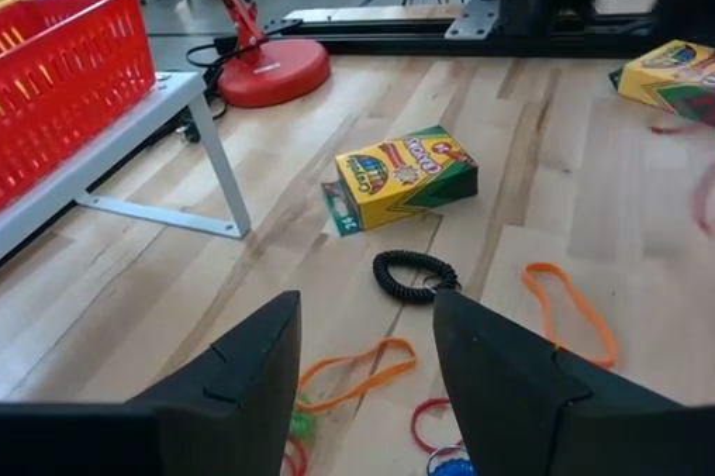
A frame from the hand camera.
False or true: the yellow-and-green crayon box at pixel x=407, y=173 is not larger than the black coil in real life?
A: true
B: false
B
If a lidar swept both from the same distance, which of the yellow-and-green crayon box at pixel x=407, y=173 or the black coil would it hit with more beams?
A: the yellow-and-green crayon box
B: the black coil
A
